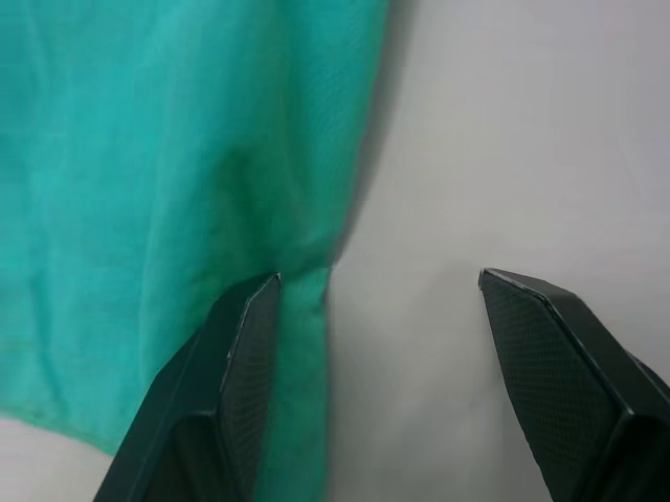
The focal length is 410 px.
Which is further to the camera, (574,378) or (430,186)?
(430,186)

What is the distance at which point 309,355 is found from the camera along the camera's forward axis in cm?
9.6

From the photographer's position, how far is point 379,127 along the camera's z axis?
100mm

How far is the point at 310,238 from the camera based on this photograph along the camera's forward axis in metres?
0.093

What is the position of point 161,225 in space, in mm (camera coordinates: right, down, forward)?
(-33, -5, 79)

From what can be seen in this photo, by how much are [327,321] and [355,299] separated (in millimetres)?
11

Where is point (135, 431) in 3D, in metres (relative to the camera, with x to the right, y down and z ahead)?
(-0.027, 0.025, 0.055)

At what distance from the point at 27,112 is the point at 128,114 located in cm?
3.3

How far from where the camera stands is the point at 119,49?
0.336 feet

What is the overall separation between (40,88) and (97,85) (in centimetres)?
1.8

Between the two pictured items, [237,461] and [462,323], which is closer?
[237,461]

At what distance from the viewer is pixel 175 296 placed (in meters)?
0.079

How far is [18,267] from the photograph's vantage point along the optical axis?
0.113 m

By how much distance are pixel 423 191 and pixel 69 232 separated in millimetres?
92

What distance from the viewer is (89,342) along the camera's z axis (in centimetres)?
10.6

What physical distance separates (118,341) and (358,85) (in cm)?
8.5

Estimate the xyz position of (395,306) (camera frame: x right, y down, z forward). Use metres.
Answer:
(0.016, 0.014, 0.103)

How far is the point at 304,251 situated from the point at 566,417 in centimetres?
5.9

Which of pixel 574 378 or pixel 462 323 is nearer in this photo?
pixel 574 378

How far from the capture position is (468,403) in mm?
96

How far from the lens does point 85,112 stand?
10.6 cm
